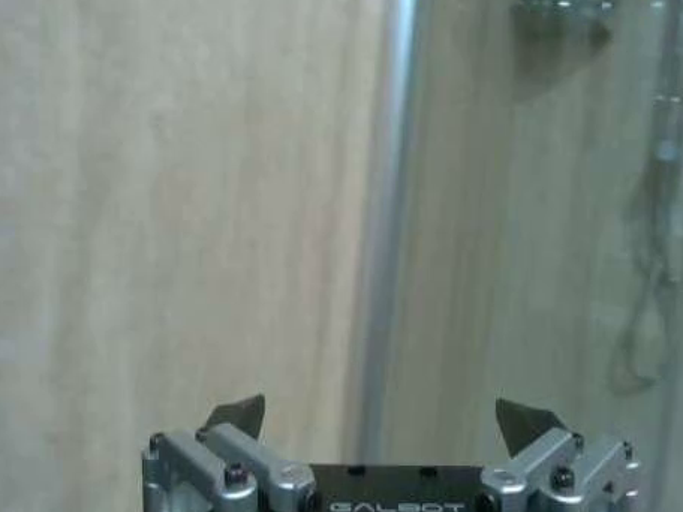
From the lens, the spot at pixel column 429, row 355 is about 70.1 centimeters away.
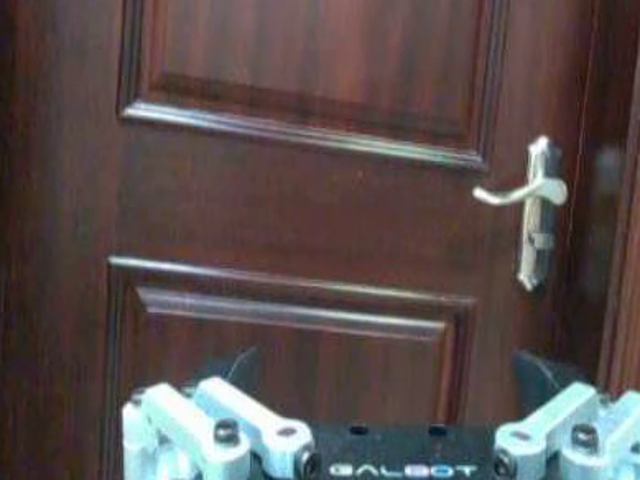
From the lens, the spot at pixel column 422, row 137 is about 67.5 centimeters away.
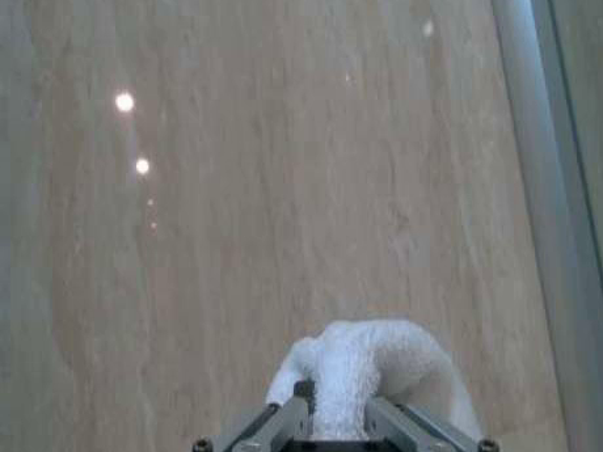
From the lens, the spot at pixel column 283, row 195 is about 35.5 centimeters away.
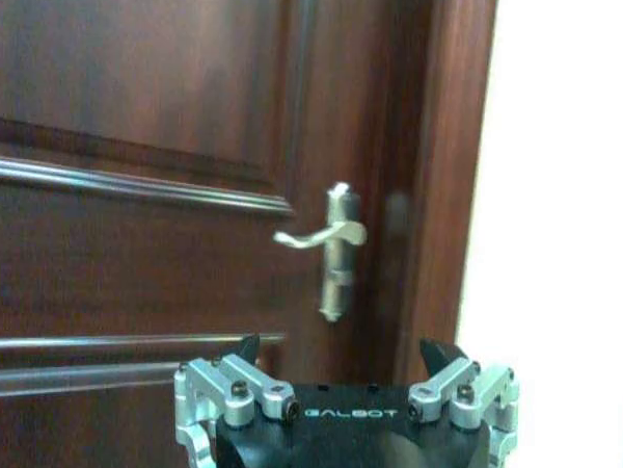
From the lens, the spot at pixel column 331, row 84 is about 48.4 centimeters away.
